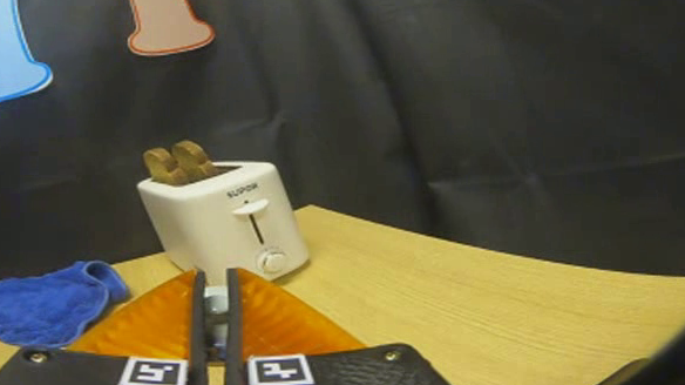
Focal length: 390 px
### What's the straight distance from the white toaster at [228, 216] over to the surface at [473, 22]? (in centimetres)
about 41.9 cm

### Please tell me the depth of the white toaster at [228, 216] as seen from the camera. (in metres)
about 0.343 m

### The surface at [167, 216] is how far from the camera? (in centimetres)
about 39.3 cm

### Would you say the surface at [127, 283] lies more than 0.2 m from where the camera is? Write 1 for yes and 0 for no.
1

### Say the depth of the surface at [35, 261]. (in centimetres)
about 45.4 cm

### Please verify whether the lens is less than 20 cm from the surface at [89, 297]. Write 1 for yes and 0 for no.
0

